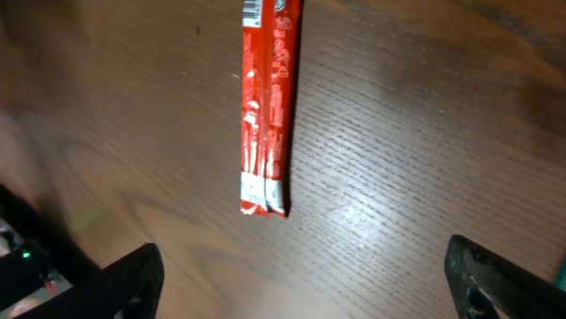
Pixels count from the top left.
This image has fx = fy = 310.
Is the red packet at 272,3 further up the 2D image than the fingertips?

Yes.

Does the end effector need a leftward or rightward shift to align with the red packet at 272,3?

Pretty sure it's left.

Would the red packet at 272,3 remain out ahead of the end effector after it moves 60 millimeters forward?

Yes

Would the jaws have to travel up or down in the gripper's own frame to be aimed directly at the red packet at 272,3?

It's up in the gripper's frame.

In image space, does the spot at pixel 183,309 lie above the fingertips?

No.

